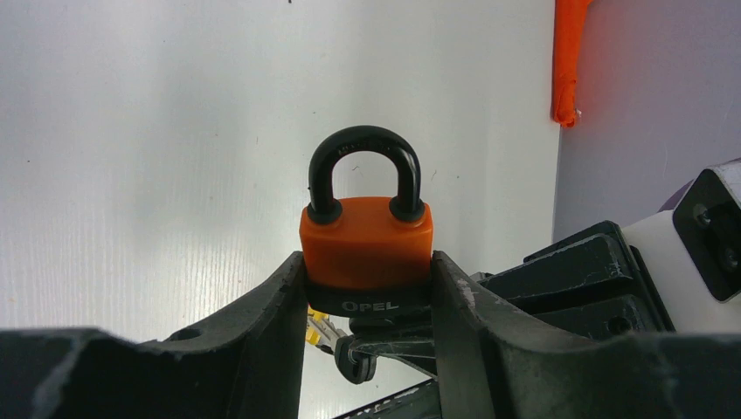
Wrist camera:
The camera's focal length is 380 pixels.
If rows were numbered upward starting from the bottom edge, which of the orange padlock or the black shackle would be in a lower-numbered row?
the orange padlock
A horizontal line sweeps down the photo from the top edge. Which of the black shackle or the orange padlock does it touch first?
the black shackle
